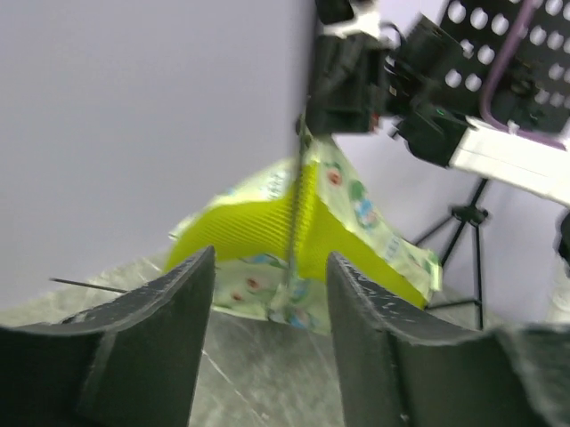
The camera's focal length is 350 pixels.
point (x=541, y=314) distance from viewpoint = 80.9 centimeters
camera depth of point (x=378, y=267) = 40.4 centimeters
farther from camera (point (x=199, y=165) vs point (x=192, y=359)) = point (x=199, y=165)
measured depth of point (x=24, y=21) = 48.0 centimeters
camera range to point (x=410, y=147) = 43.0 centimeters
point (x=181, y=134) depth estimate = 73.6 centimeters
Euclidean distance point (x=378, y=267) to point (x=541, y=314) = 66.1 centimeters
